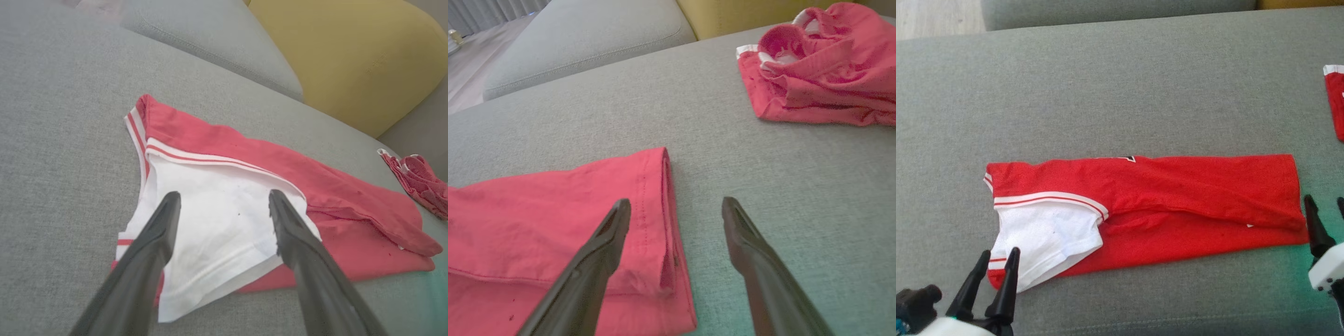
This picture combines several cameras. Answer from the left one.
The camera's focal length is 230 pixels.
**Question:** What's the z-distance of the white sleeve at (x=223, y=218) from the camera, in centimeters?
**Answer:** Its depth is about 17.9 centimeters.

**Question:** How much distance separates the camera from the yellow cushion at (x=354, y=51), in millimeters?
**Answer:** Maybe 678 millimeters.

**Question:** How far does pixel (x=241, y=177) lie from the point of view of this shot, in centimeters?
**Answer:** Maybe 21.5 centimeters.

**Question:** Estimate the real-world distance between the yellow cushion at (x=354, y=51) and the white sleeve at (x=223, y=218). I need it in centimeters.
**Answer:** Estimated: 73.9 centimeters.

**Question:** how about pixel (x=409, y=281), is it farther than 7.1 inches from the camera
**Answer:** Yes.

